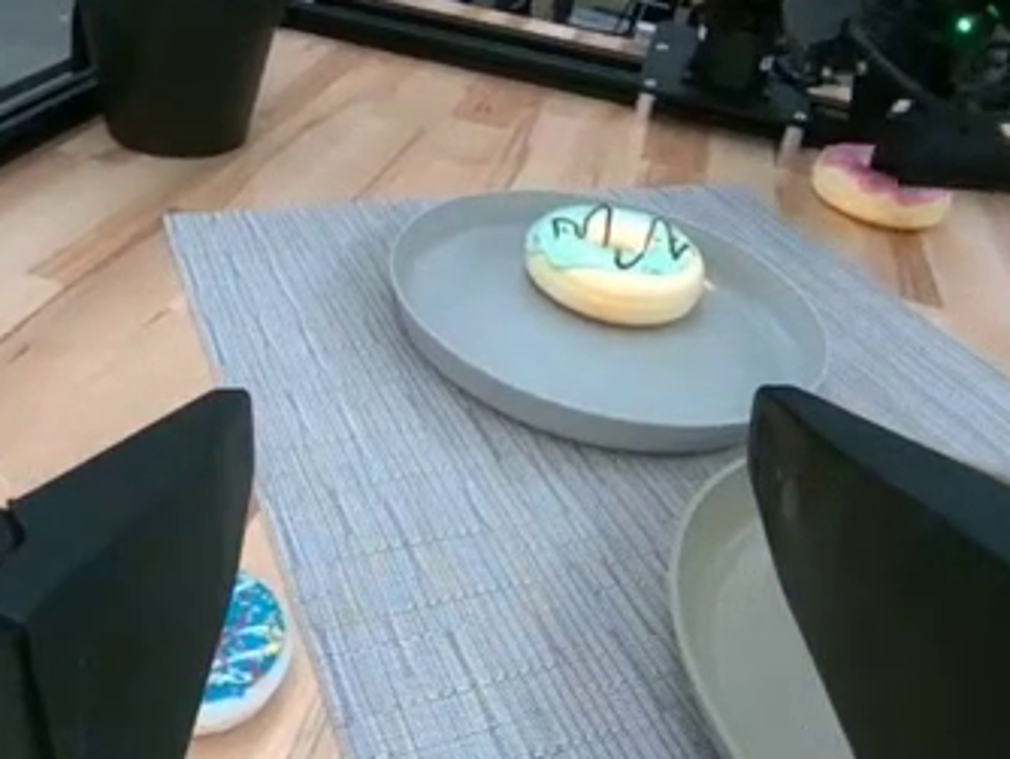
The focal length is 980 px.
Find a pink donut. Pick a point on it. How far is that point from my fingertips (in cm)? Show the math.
Where the fingertips would meet: at (512, 436), depth: about 11.0 cm
Pink donut: at (884, 192), depth: about 59.7 cm
Ahead = object depth - fingertip depth = 59.7 - 11.0 = 48.7 cm
Right of the fingertips: about 27.3 cm
Down from the fingertips: about -6.4 cm
Total distance = sqrt(ahead^2 + right^2 + down^2) = sqrt(48.7^2 + 27.3^2 + (-6.4)^2) = 56.2 cm
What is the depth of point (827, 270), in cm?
53.6
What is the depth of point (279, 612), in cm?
26.6
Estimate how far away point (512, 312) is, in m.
0.447
